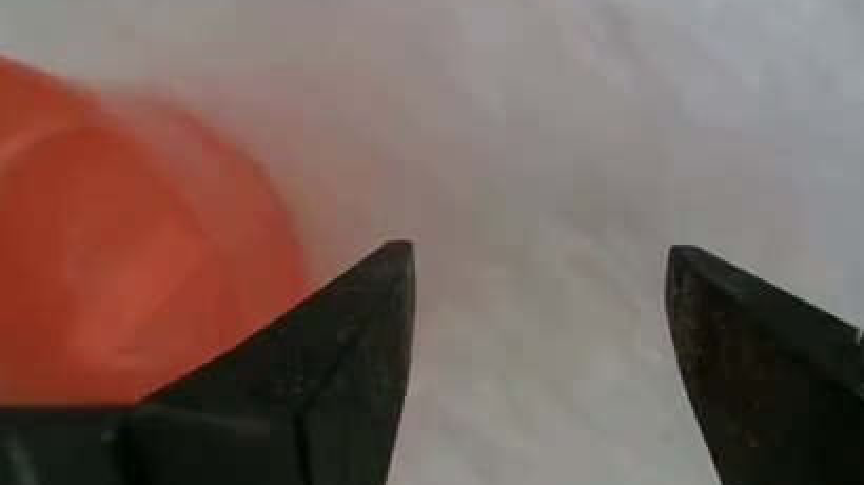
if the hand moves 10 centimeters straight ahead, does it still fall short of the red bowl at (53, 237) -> No
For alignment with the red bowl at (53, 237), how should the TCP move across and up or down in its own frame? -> Left: 12.2 centimeters, down: 2.7 centimeters
